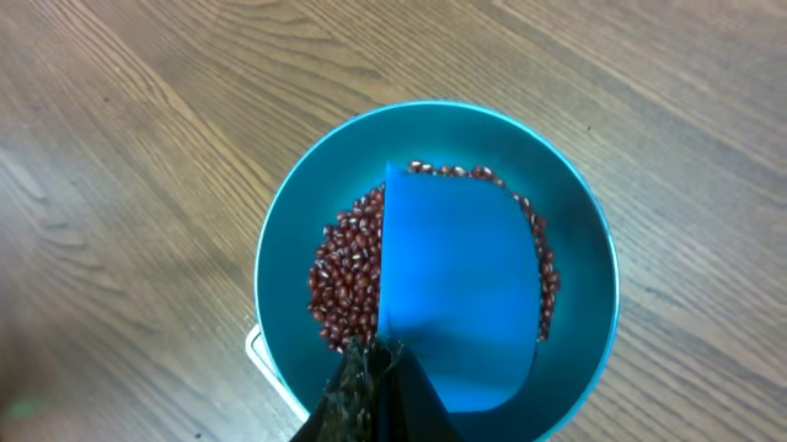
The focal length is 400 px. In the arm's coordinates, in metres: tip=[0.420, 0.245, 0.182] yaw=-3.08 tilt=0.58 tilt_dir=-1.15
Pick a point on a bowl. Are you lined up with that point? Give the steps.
Bowl: at (438, 133)
Where the gripper would land: (452, 299)
Offset right in the picture ≈ 0.001 m
Offset up in the picture ≈ 0.092 m
Picture right, in the arm's axes = (cos(yaw), sin(yaw)) = (cos(-3.08), sin(-3.08)) = (-0.998, -0.062)
Picture up, in the arm's axes = (-sin(yaw), cos(yaw)) = (0.062, -0.998)
Move = offset right × picture right + offset up × picture up = 0.001 × (-0.998, -0.062) + 0.092 × (0.062, -0.998) = (0.005, -0.092) m
New position = tip + move = (0.420, 0.245) + (0.005, -0.092) = (0.425, 0.153) m
Length of the move = √(0.005² + (-0.092)²) = 0.092 m
Lined up (within 0.02 m)? 0.092 ≥ 0.02, so no
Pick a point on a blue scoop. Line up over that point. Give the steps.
Blue scoop: at (460, 264)
Where the gripper would land: (452, 299)
Offset right in the picture ≈ 0.017 m
Offset up in the picture ≈ 0.024 m
Picture right, in the arm's axes = (cos(yaw), sin(yaw)) = (cos(-3.08), sin(-3.08)) = (-0.998, -0.062)
Picture up, in the arm's axes = (-sin(yaw), cos(yaw)) = (0.062, -0.998)
Move = offset right × picture right + offset up × picture up = 0.017 × (-0.998, -0.062) + 0.024 × (0.062, -0.998) = (-0.015, -0.025) m
New position = tip + move = (0.420, 0.245) + (-0.015, -0.025) = (0.405, 0.220) m
Length of the move = √((-0.015)² + (-0.025)²) = 0.029 m
Already lined up (within 0.02 m)? 0.029 ≥ 0.02, so no
